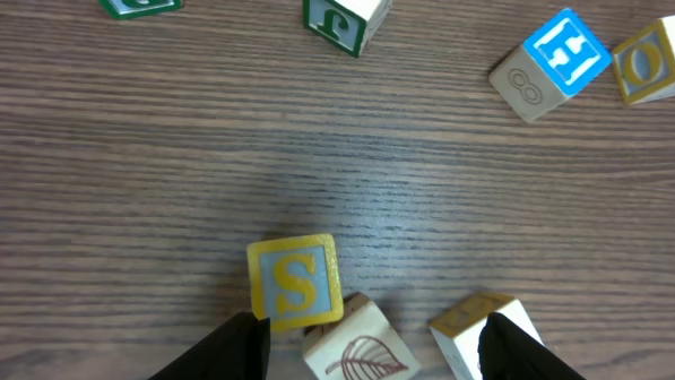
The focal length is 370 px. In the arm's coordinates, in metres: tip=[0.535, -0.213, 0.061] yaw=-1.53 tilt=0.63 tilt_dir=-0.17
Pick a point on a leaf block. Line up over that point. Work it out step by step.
Leaf block: pixel (360, 361)
Spot straight below the gripper: (346, 318)
Gap right in the picture ≈ 0.004 m
Gap up in the picture ≈ -0.014 m
Picture right, in the arm's axes = (cos(yaw), sin(yaw)) = (cos(-1.53), sin(-1.53)) = (0.041, -0.999)
Picture up, in the arm's axes = (-sin(yaw), cos(yaw)) = (0.999, 0.041)
Move = gap right * picture right + gap up * picture up = 0.004 * (0.041, -0.999) + (-0.014) * (0.999, 0.041) = (-0.014, -0.005) m
Goal = tip + move = (0.535, -0.213) + (-0.014, -0.005) = (0.521, -0.218) m
Distance to move = sqrt((-0.014)^2 + (-0.005)^2) = 0.015 m
Lined up before moving (within 0.02 m)? 0.015 < 0.02, so yes
